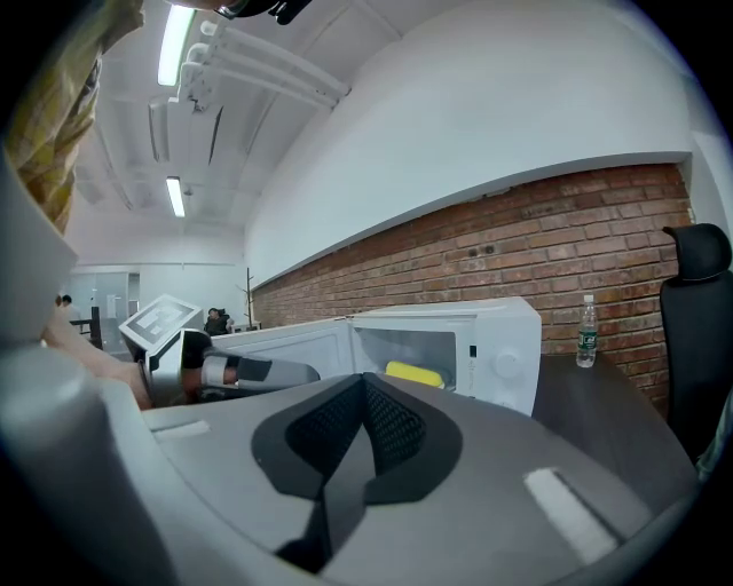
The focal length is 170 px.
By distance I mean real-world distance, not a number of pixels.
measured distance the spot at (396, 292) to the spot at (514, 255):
599 millimeters
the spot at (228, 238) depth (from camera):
3389 millimeters
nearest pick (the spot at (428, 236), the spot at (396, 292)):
The spot at (428, 236)
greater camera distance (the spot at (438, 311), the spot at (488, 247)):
The spot at (488, 247)
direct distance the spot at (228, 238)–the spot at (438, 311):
4772 millimeters
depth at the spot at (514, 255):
566 millimeters
